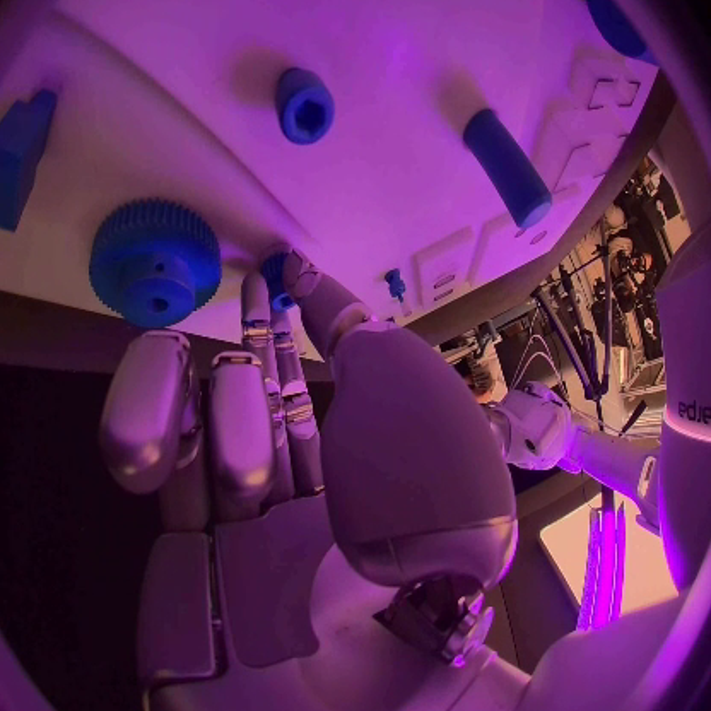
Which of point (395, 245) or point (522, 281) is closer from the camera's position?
point (395, 245)

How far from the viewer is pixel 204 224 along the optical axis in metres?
0.077

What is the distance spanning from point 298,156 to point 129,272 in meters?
0.074

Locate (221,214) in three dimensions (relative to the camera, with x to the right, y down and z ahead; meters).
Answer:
(-0.056, -0.049, 0.080)

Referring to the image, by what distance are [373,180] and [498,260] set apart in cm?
20.5

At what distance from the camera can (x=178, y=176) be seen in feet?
0.186

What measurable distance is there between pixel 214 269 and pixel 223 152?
1.68 inches

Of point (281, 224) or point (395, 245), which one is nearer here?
point (281, 224)

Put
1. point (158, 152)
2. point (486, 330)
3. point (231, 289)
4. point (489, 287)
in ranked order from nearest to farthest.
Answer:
point (158, 152) < point (231, 289) < point (489, 287) < point (486, 330)

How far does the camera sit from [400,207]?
11.3cm

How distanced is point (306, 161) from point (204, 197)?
4.2 centimetres

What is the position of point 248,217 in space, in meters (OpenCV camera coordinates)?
(-0.047, -0.050, 0.089)

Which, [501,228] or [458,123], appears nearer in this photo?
[458,123]

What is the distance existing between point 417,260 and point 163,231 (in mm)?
165

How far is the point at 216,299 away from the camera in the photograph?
0.127 metres

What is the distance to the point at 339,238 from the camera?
0.118 meters

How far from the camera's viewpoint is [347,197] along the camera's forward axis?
9.3cm

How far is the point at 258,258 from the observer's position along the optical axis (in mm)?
115

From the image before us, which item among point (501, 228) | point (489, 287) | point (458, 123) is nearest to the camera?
point (458, 123)

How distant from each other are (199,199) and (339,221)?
0.210ft

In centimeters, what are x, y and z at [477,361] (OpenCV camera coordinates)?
(91.0, 3.3, 159.2)

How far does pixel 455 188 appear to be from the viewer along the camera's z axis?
110 millimetres

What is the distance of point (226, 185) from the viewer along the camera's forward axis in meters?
0.070
